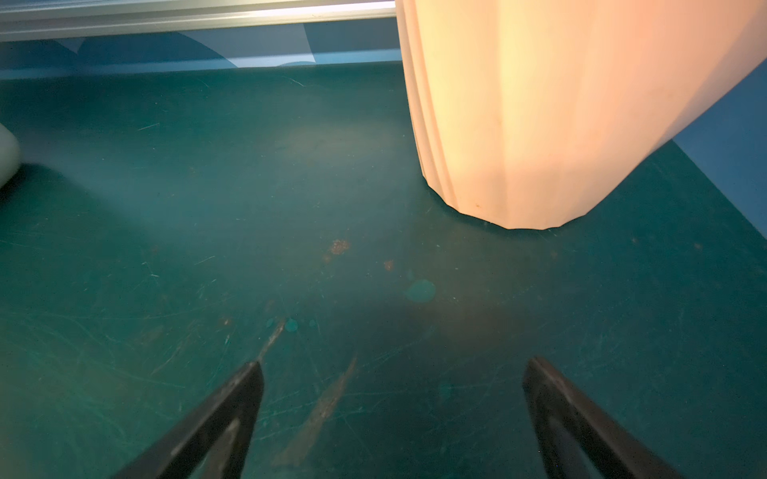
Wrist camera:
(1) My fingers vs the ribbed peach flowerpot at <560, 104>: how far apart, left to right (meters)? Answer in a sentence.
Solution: The lateral offset of the ribbed peach flowerpot at <560, 104> from the gripper fingertips is 0.076 meters right.
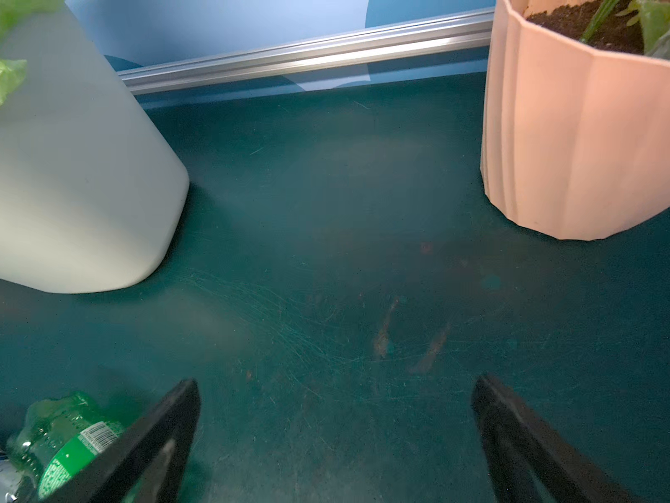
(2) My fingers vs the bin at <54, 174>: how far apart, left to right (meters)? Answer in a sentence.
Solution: The lateral offset of the bin at <54, 174> from the gripper fingertips is 0.235 meters left.
